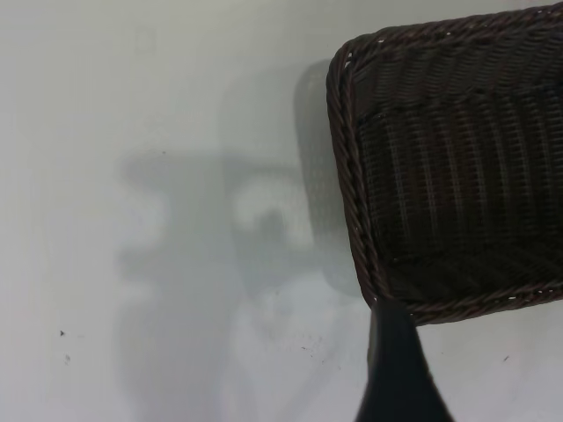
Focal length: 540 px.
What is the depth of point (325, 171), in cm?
46.1
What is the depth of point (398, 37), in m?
0.342
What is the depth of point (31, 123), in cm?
43.0
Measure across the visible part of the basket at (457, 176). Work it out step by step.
Actual size ≈ 19.6 cm
Edges: (440, 21), (482, 315)
Size in the image = sqrt((482 - 440)^2 + (315 - 21)^2) = 297 px
